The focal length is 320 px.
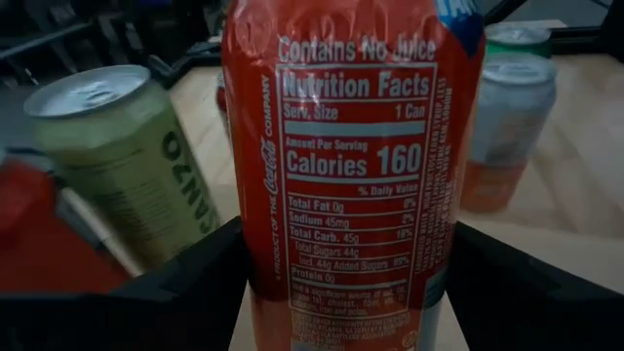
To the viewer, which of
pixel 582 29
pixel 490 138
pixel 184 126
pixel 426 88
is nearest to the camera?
pixel 426 88

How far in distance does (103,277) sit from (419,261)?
141 mm

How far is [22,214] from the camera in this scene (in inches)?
4.31

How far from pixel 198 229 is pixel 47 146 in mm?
90

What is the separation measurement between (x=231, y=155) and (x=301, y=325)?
33.3cm

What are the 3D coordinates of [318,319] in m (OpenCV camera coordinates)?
(0.001, 0.036, 0.080)

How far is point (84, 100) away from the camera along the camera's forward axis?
0.147 m

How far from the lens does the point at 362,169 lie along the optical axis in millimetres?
64

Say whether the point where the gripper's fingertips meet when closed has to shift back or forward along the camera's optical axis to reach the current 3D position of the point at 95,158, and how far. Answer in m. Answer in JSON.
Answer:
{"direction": "forward", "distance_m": 0.034}

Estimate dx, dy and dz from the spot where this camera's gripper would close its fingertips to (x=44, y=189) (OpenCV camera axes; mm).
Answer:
(-114, -15, 11)

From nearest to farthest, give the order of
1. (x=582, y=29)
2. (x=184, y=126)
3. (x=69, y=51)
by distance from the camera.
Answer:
1. (x=184, y=126)
2. (x=582, y=29)
3. (x=69, y=51)

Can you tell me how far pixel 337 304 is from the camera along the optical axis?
77 millimetres

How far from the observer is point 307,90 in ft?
0.200

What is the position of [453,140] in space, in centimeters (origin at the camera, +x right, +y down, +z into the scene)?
(3.1, -0.8, 6.9)

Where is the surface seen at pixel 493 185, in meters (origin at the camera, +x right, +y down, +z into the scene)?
(0.148, 0.006, 0.259)

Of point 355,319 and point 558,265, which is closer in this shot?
point 355,319

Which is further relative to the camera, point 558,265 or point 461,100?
point 558,265

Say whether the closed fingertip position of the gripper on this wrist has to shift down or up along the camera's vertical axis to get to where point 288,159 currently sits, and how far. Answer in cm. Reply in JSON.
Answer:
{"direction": "up", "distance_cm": 2.3}

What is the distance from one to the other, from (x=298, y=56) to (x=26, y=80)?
3976 mm

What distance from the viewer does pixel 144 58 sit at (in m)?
2.613

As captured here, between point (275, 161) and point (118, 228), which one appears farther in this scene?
point (118, 228)

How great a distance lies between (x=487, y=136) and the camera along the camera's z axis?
23.5 centimetres

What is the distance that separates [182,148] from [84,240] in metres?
0.066

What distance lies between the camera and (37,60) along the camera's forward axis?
292.3 centimetres

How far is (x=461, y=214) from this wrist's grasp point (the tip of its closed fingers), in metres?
0.217

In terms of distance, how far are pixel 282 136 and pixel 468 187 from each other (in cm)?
24.6

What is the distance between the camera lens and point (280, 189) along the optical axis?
70mm
